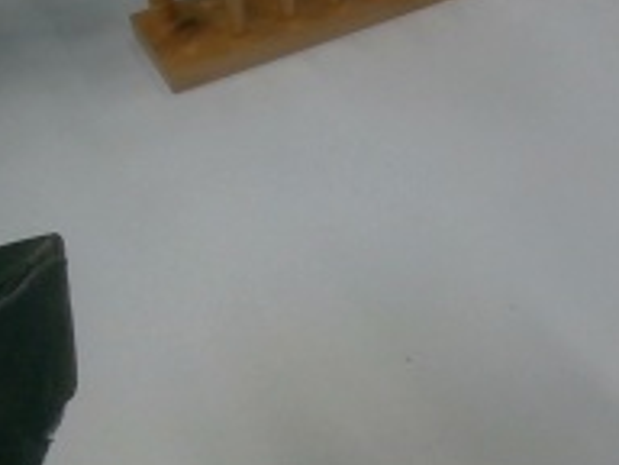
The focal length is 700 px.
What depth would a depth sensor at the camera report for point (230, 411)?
24.8 centimetres or so.
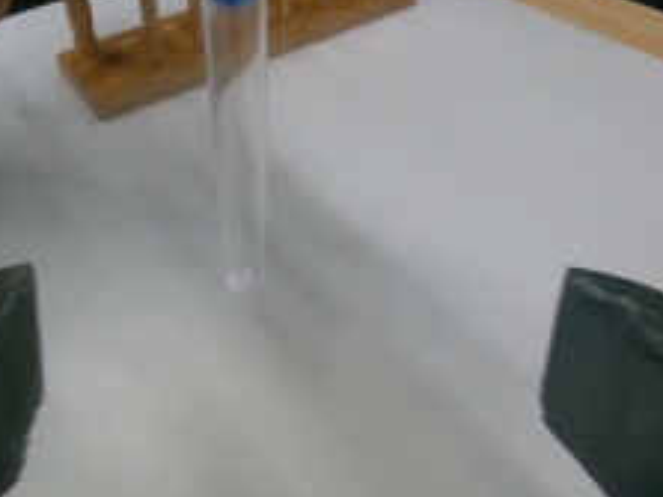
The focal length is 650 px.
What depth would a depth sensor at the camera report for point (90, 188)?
32.2 centimetres or so.
